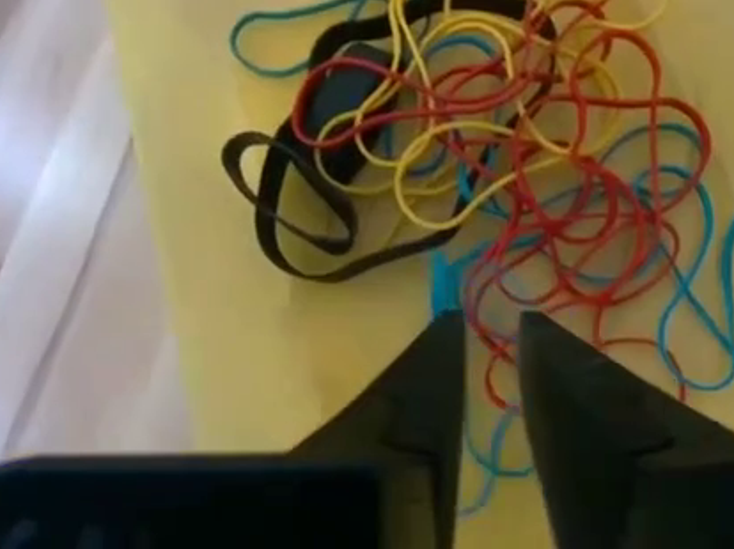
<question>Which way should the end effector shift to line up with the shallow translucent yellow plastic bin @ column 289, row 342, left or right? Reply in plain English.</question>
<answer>To line up with the shallow translucent yellow plastic bin @ column 289, row 342, the gripper must shift left.</answer>
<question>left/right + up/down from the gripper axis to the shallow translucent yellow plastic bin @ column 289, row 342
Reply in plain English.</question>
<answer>To line the gripper up with the shallow translucent yellow plastic bin @ column 289, row 342 in its own frame, it should move 6.7 centimeters left and 5.7 centimeters down.</answer>
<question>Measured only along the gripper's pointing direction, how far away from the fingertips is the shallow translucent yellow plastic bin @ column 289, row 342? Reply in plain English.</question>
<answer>The approach depth from the fingertips to the shallow translucent yellow plastic bin @ column 289, row 342 is about 9.3 centimeters.</answer>
